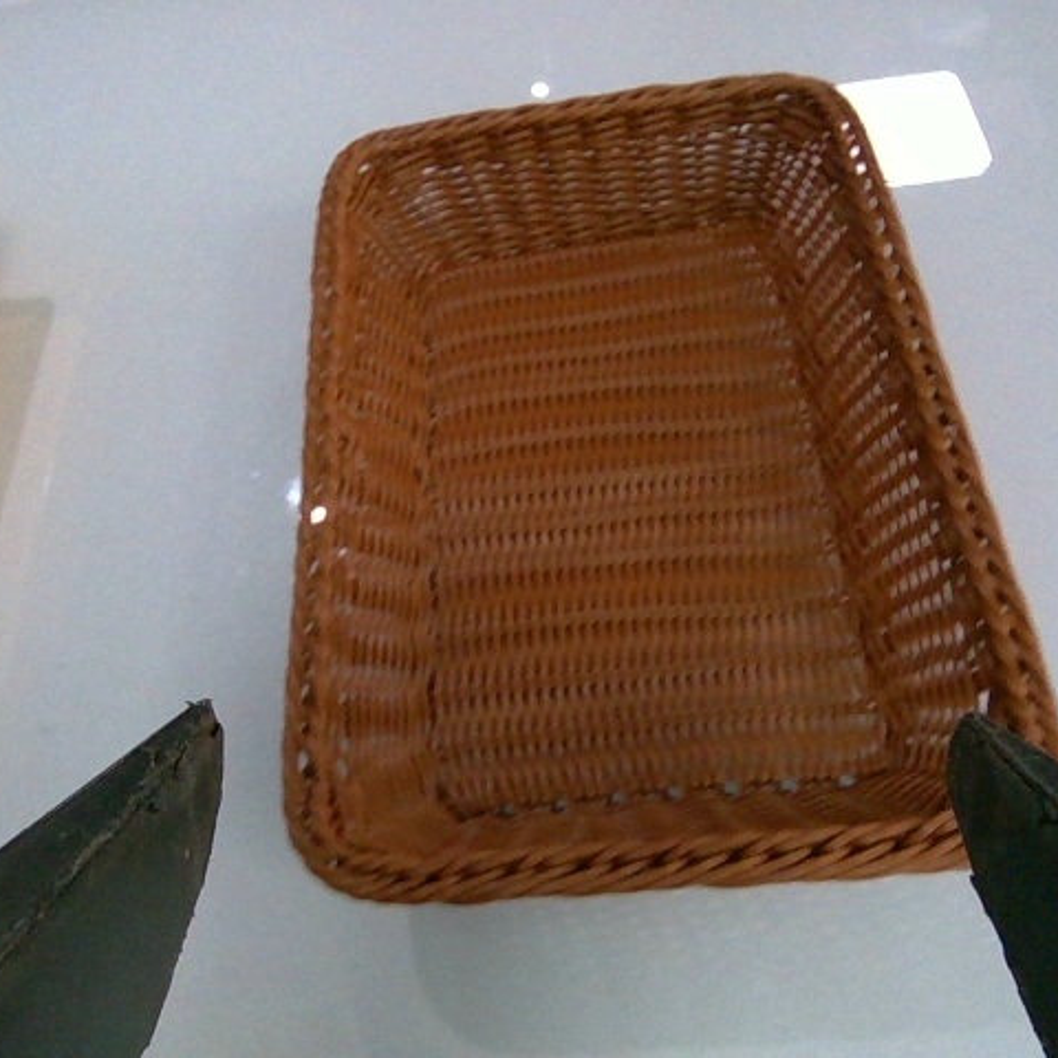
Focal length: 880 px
**Does a 600 millimetres opening suffice to grasp the brown basket near (x=657, y=605) across its width?**
Yes.

**What is the distance between the camera and the brown basket near (x=657, y=605) in mm?**
357 millimetres.

